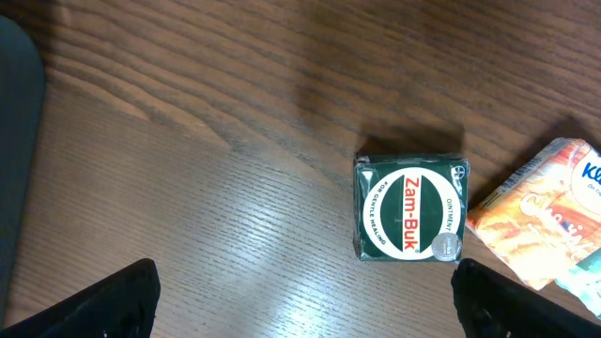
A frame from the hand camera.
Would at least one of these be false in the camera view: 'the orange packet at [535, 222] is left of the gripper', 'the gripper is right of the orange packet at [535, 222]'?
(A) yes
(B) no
A
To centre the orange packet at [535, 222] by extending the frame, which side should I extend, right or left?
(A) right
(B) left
A
